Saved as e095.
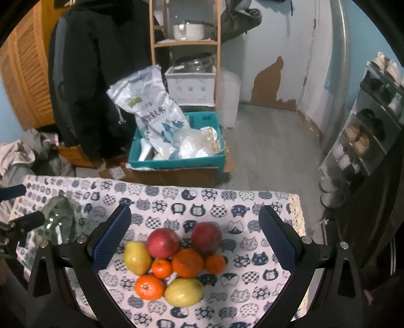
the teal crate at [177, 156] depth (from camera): 555 mm
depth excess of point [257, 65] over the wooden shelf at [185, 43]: 642 mm
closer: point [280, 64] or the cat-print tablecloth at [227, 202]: the cat-print tablecloth at [227, 202]
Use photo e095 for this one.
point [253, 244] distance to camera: 321 mm
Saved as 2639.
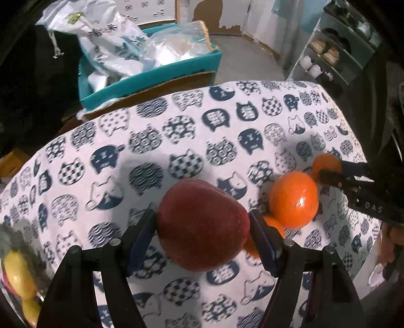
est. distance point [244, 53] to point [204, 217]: 1391 mm
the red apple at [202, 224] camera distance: 82 mm
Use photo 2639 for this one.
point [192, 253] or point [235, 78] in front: point [192, 253]
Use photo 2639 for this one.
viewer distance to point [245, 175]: 187 mm
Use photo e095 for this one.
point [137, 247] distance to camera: 283 mm
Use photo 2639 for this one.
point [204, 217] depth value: 84 mm
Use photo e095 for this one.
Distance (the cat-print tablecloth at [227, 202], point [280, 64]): 1453 mm
